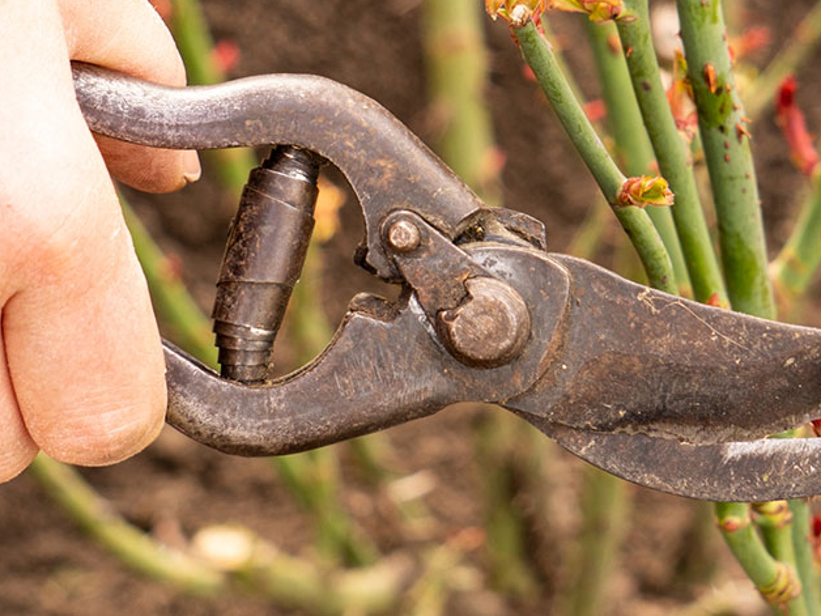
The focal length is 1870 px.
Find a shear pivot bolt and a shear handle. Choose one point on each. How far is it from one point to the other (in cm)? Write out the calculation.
Shear pivot bolt: pixel (486, 323), depth ≈ 26.3 cm
Shear handle: pixel (292, 124), depth ≈ 26.8 cm
Difference across the image ≈ 4.0 cm
Depth difference = 26.8 - 26.3 = 0.5 cm
Straight-line distance = √(difference across the image² + depth difference²) = √(4.0² + 0.5²) = 4.0 cm
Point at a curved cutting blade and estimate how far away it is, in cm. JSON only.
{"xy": [693, 365], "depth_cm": 26.5}
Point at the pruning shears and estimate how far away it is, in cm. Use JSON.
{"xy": [485, 318], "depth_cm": 26.3}
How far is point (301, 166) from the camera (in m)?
0.28
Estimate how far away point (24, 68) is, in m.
0.25
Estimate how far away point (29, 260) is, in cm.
24.6
